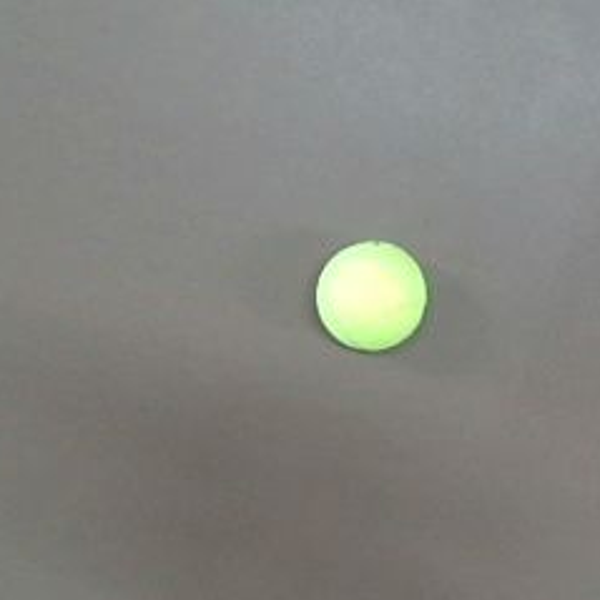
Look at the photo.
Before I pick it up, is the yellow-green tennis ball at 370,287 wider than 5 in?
nope
